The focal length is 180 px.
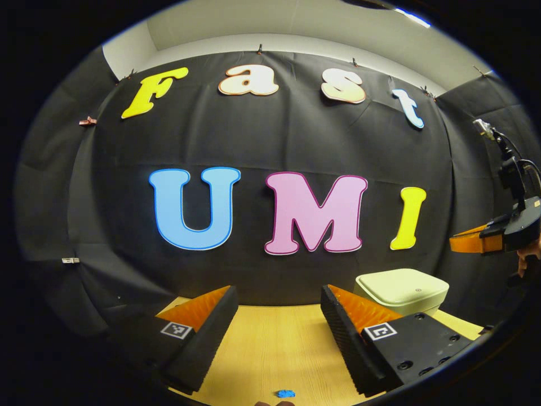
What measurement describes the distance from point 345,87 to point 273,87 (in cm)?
30.5

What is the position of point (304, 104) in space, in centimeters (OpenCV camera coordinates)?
(11.9, -41.4, 56.7)

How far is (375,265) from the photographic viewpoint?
57.8cm

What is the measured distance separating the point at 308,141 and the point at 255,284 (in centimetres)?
60.5

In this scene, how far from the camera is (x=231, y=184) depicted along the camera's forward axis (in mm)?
555

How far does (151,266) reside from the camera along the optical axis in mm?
572

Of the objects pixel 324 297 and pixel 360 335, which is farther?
pixel 324 297

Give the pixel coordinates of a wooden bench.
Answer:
[278, 349]

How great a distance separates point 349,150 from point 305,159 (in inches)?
6.68

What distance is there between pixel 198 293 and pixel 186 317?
2.229 ft

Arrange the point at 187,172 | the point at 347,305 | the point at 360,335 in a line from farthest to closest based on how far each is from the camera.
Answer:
the point at 187,172
the point at 347,305
the point at 360,335

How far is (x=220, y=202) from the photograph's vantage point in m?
0.55

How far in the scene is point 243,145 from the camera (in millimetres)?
562

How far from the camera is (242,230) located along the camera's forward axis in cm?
57.9

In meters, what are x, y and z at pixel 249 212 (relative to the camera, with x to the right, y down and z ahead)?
(-0.066, 0.036, 0.575)

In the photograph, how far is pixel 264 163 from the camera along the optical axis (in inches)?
22.35

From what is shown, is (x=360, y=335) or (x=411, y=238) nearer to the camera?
(x=360, y=335)

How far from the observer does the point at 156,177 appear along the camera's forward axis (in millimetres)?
538
